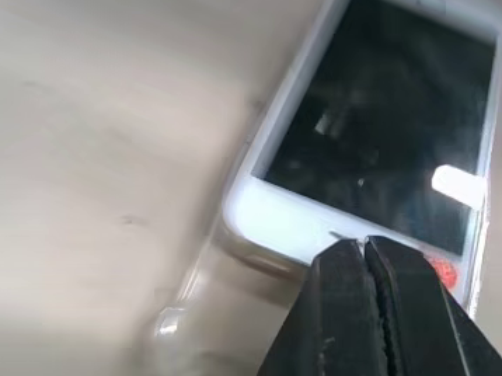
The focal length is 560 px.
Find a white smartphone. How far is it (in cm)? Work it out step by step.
Pixel: (372, 143)
Endpoints: (271, 102), (489, 150)
Size in pixels = sqrt((489 - 271)^2 + (150 - 102)^2) = 223 px
Physical size: about 6.0 cm
Distance from the camera = focal length * physical size / size in pixels = 560 * 6.0 / 223 = 15.1 cm
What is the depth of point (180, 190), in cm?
12.6
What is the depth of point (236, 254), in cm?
11.7
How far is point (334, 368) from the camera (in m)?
0.062
